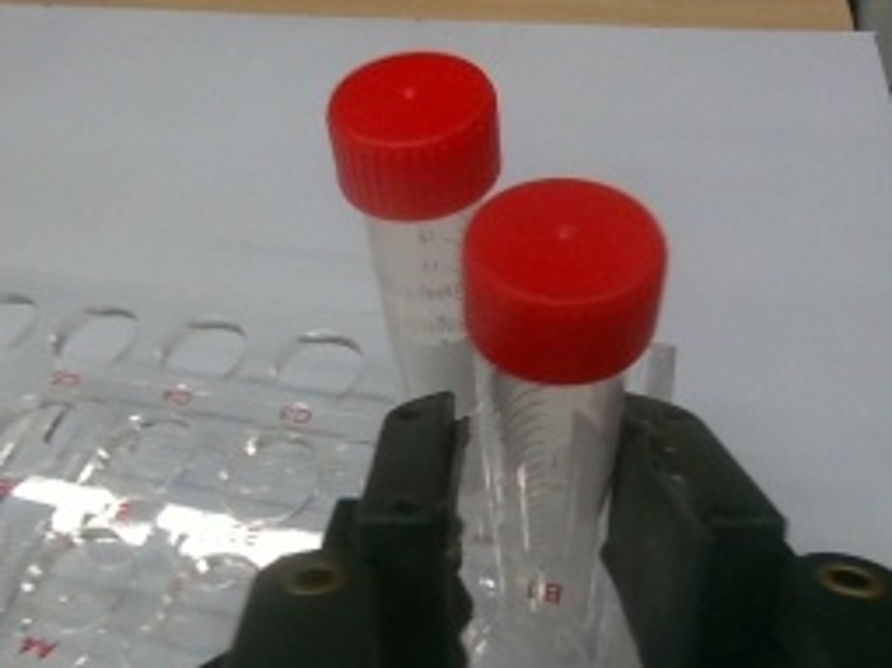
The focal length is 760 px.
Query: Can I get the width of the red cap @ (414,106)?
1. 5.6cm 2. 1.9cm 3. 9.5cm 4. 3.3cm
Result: 2. 1.9cm
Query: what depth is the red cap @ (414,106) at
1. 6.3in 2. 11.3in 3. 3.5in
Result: 3. 3.5in
